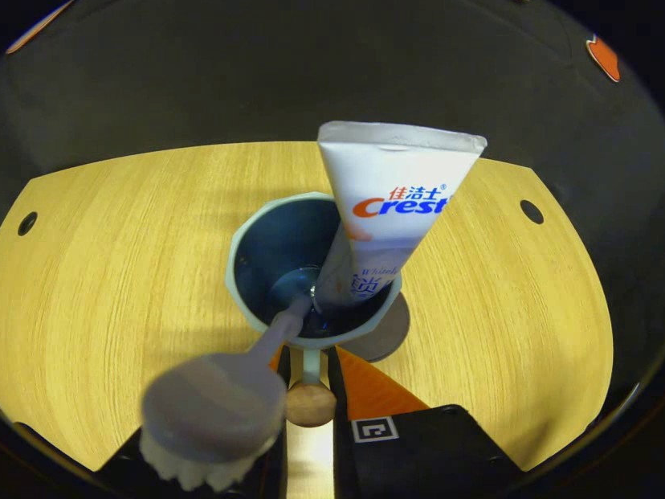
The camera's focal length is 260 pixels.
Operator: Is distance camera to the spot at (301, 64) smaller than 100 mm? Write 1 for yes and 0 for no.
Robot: 0
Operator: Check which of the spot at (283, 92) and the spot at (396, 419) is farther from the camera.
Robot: the spot at (283, 92)
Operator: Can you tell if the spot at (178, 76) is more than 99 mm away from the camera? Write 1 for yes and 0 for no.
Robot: 1
